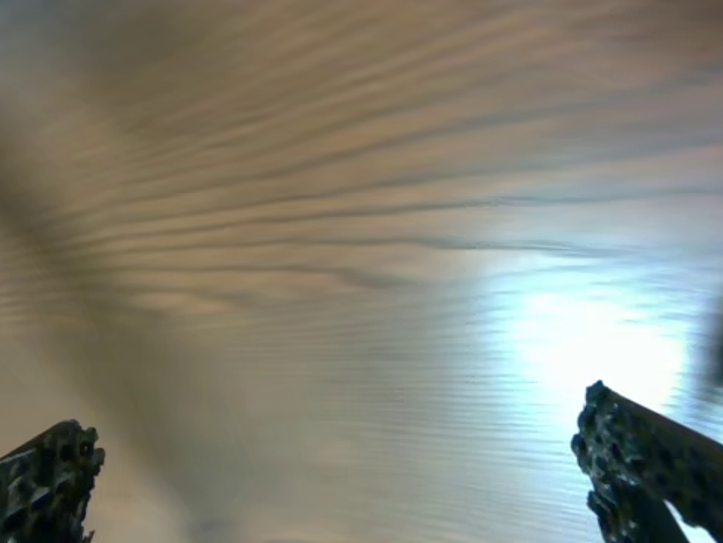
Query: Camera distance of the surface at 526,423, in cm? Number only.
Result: 22.2
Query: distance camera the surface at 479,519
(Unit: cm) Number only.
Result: 25.8
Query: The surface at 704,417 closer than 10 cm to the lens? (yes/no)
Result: No
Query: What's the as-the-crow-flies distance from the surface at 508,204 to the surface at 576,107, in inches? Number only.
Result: 1.5
